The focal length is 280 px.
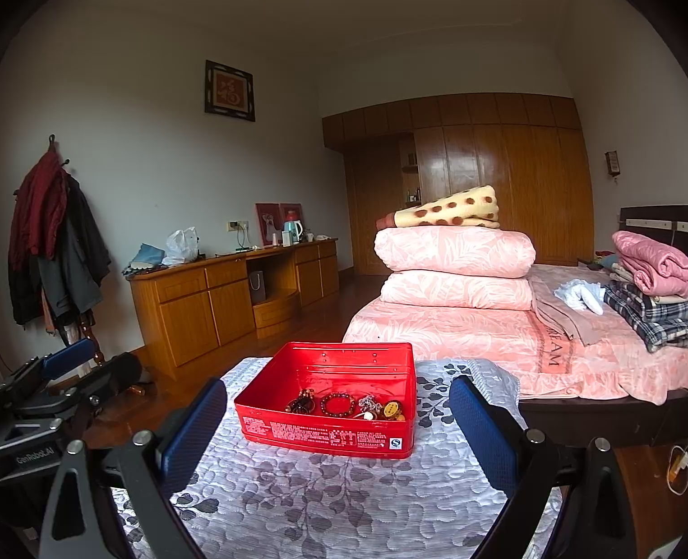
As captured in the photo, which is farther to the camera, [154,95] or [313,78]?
[313,78]

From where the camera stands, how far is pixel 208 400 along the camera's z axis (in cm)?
9.0

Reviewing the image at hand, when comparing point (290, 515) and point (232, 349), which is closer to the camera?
point (290, 515)

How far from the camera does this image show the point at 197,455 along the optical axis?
7.4cm

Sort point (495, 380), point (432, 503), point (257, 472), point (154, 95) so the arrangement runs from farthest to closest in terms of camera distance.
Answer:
point (154, 95)
point (495, 380)
point (257, 472)
point (432, 503)

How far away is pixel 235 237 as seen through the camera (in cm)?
249.6

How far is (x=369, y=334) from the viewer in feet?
3.197

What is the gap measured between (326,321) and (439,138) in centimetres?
270.5

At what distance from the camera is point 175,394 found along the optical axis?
4.268ft

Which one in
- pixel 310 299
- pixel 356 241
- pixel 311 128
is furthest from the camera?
pixel 356 241

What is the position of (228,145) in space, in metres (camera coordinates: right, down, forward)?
(-1.131, -1.343, 2.354)

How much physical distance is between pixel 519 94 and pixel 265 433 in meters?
4.133

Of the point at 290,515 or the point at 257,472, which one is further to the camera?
the point at 257,472

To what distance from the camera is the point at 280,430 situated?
326 mm

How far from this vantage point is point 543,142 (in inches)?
97.57

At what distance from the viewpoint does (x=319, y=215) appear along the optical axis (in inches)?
148.69

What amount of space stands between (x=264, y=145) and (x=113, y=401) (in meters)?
2.851

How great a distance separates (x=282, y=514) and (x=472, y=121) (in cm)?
390.8

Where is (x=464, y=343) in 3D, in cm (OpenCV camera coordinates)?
(38.7, 19.9, 81.8)

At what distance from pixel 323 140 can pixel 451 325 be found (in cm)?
378.7

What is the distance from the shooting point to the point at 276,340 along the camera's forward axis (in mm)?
2093

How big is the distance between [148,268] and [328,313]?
1684mm

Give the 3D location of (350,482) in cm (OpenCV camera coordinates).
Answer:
(0.9, 24.2, 26.9)
